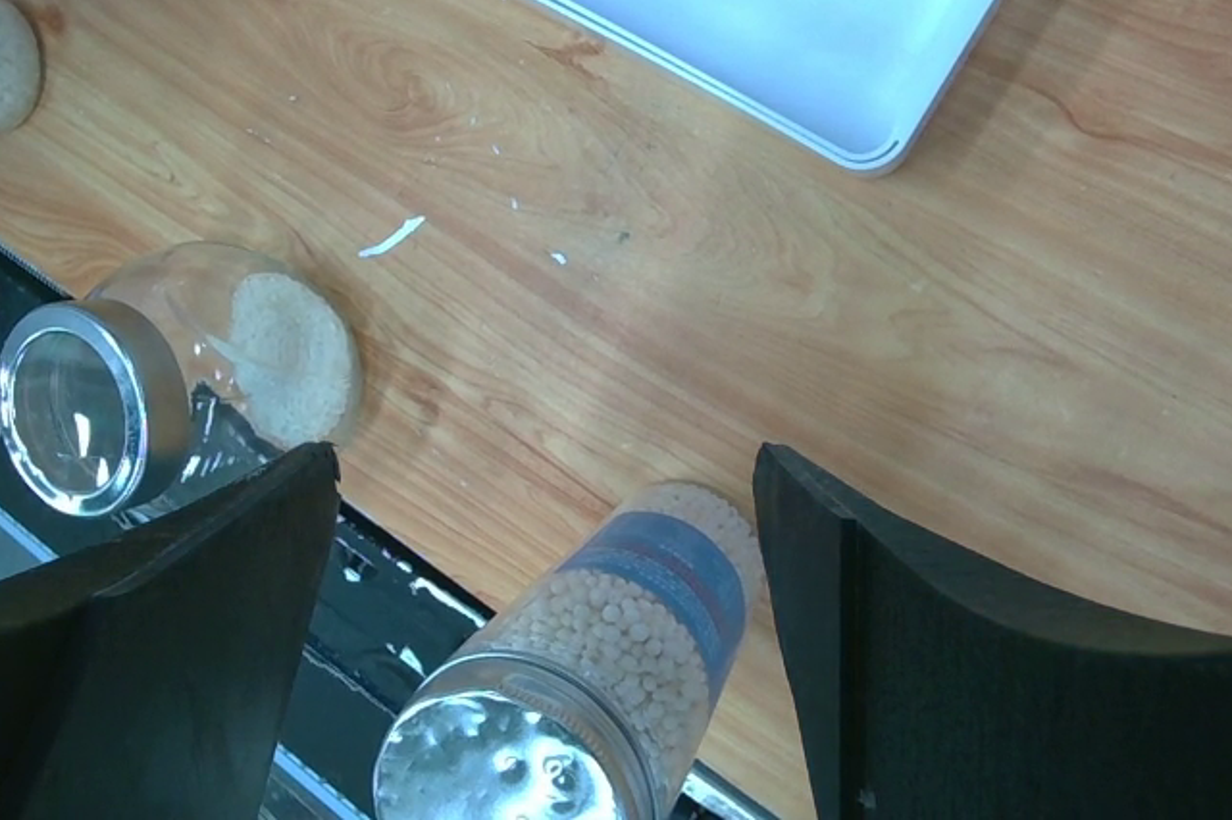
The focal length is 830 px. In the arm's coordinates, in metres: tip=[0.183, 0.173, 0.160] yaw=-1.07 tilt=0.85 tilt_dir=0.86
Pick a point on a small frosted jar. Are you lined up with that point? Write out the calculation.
Small frosted jar: pixel (580, 686)
Going straight down, the gripper lands at: (715, 377)
Gap right in the picture ≈ 0.003 m
Gap up in the picture ≈ -0.046 m
Picture right, in the arm's axes = (cos(yaw), sin(yaw)) = (cos(-1.07), sin(-1.07)) = (0.480, -0.877)
Picture up, in the arm's axes = (-sin(yaw), cos(yaw)) = (0.877, 0.480)
Move = gap right * picture right + gap up * picture up = 0.003 * (0.480, -0.877) + (-0.046) * (0.877, 0.480) = (-0.039, -0.025) m
New position = tip + move = (0.183, 0.173) + (-0.039, -0.025) = (0.144, 0.148) m
Length of the move = sqrt((-0.039)^2 + (-0.025)^2) = 0.046 m
Lined up (within 0.02 m)? 0.046 >= 0.02, so no
